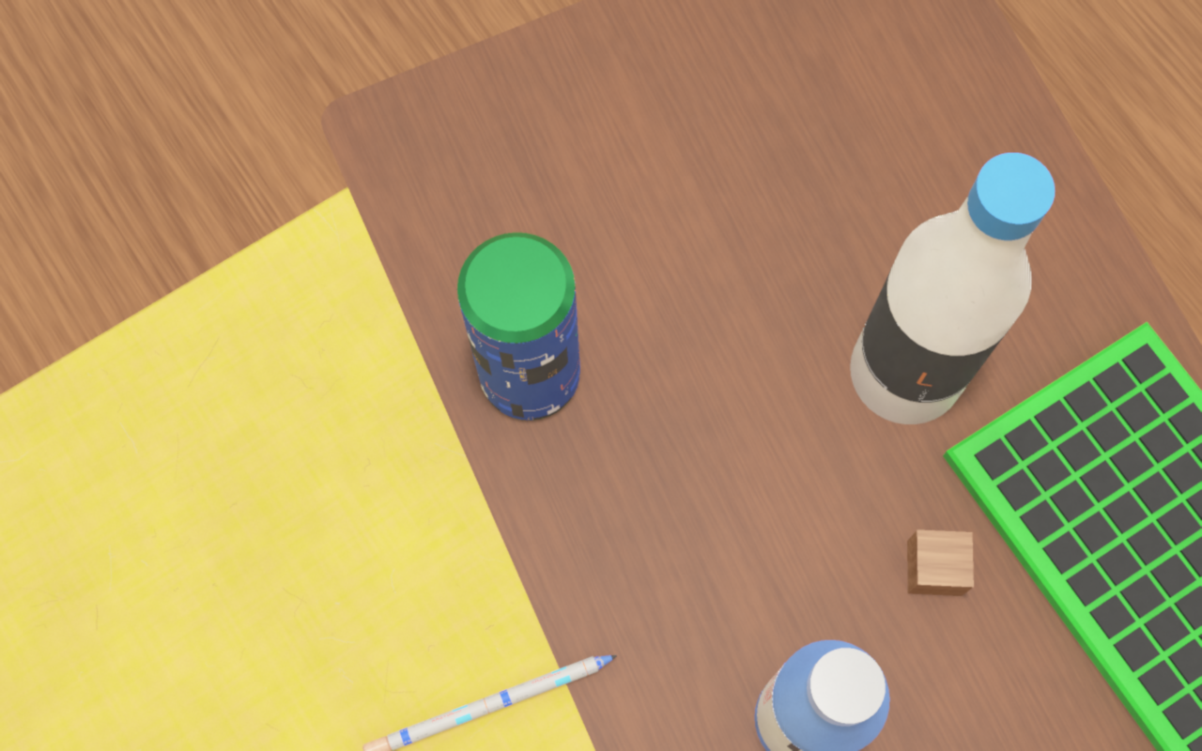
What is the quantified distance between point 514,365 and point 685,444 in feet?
0.422

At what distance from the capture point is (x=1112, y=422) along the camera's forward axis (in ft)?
2.615

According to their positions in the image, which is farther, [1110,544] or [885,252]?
[885,252]

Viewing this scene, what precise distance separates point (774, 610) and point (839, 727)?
0.145 meters

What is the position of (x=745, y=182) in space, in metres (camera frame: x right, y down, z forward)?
(0.079, -0.106, 0.857)

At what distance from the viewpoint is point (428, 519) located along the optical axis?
0.802 metres

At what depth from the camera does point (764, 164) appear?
2.822 feet

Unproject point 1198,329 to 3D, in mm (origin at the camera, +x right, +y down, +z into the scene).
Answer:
(562, -43, 1468)

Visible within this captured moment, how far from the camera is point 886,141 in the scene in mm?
864

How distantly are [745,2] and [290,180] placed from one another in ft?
2.419

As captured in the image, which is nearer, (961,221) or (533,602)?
(961,221)

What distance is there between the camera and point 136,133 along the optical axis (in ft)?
5.038

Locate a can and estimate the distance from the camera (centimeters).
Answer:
[521,324], 69.1 centimeters

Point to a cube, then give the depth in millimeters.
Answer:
(940, 562), 765 millimeters

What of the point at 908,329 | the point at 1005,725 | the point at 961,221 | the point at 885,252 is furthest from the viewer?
the point at 885,252

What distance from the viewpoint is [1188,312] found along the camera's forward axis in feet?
4.835

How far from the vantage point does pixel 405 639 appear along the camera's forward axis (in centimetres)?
78.3

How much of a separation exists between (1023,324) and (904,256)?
6.75 inches

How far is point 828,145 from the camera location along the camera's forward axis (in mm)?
863
